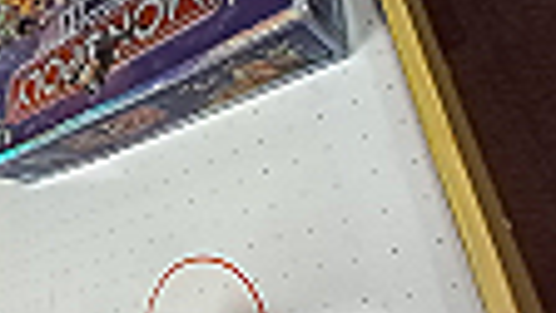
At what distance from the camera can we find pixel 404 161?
27.4 cm

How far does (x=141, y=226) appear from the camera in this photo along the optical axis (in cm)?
38.5

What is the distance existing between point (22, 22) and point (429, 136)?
429 mm

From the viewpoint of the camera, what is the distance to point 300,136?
0.317 meters

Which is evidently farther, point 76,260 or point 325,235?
point 76,260

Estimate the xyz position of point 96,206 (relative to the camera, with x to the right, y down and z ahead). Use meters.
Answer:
(-0.178, 0.049, 0.423)

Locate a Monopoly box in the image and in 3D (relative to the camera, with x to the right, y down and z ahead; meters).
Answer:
[151,32], at (-0.096, -0.094, 0.332)

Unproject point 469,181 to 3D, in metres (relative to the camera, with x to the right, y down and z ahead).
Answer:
(0.096, 0.013, 0.239)

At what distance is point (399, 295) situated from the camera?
0.259 m

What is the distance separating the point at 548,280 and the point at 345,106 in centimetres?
78.1

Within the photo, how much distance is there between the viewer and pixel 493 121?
994mm

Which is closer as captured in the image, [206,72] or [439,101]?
[439,101]

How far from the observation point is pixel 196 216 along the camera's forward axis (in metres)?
0.353

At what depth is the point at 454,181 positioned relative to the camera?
0.240 metres

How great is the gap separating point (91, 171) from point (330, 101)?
0.262 meters

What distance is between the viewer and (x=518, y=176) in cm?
94.6

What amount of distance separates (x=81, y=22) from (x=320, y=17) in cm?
23.5

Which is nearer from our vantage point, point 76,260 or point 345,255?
point 345,255
